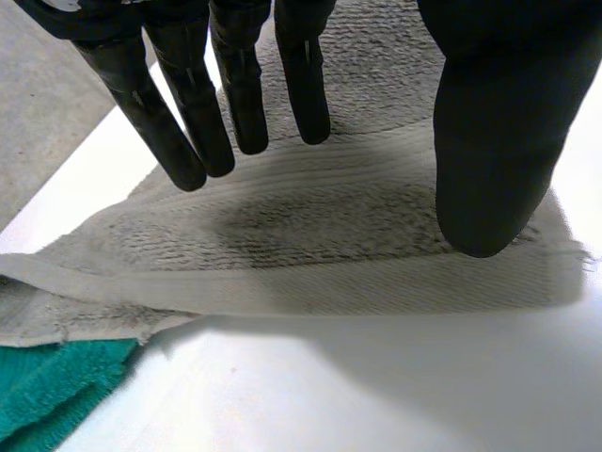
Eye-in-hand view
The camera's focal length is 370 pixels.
What is the distance between the camera and point 79,99? Answer: about 22.4 in
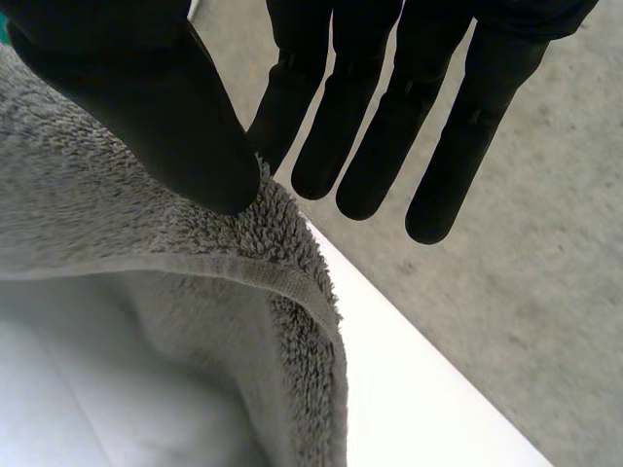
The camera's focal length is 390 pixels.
What is the distance between the camera and point 553,196? Answer: about 22.6 in
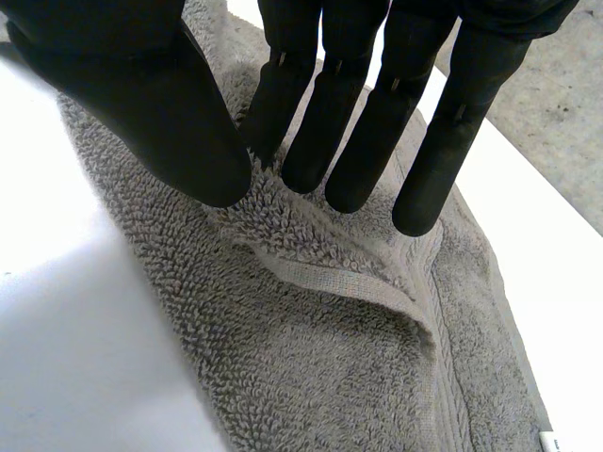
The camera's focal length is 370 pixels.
What is the distance between the camera and point 80,347? Answer: about 4.6 in
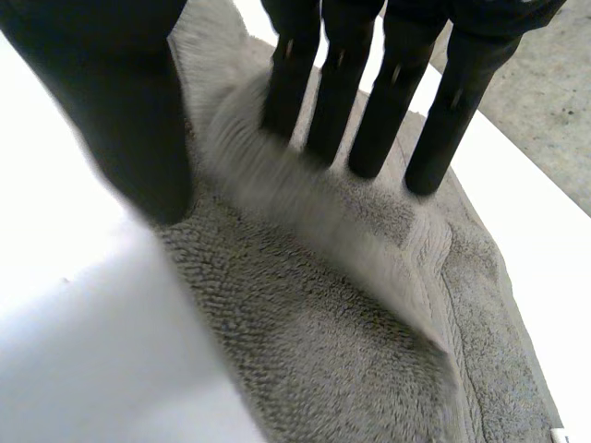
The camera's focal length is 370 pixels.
What is the distance between the camera and point 578,179? Answer: about 20.5 in
